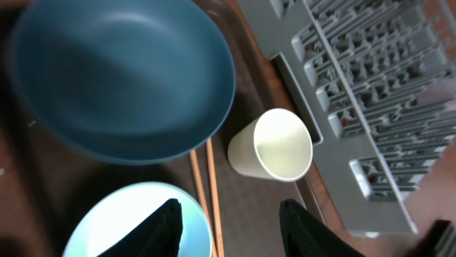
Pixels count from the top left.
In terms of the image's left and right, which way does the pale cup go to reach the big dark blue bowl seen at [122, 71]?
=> left
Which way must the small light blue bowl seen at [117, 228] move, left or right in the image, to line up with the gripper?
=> right
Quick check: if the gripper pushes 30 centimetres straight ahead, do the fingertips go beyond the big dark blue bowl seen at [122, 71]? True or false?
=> true
